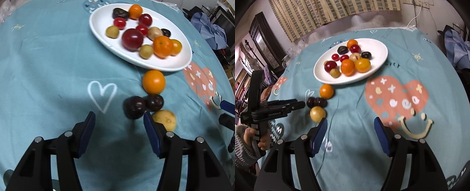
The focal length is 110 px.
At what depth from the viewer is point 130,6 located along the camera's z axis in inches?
9.46

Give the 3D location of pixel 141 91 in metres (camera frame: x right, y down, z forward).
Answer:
(0.039, -0.006, 0.171)

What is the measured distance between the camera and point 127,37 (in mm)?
168

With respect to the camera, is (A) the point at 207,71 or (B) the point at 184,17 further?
(B) the point at 184,17

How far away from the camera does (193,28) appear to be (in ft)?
1.06

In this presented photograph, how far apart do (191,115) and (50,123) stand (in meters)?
0.24

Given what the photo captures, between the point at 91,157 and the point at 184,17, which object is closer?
the point at 91,157

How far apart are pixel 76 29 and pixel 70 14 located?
3.22 inches

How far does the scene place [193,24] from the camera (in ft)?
2.15

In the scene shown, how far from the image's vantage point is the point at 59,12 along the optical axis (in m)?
0.21

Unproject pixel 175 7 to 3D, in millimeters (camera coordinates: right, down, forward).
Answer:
(328, -486, 384)

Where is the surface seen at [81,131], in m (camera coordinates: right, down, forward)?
(-0.030, 0.031, 0.084)

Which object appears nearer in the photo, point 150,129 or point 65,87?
point 150,129

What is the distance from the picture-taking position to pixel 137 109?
0.444 feet

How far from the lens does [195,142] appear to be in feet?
0.20

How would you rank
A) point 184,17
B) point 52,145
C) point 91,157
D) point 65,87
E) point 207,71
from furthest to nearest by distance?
1. point 184,17
2. point 207,71
3. point 65,87
4. point 91,157
5. point 52,145

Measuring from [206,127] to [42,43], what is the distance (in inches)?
15.62

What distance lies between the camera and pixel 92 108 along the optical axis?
148 mm

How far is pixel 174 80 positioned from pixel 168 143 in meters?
0.16

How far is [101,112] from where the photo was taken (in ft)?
0.49

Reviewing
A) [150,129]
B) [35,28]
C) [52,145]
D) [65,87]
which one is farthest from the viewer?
[35,28]

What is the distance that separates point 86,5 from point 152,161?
40.9 cm

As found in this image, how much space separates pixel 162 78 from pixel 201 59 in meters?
0.23
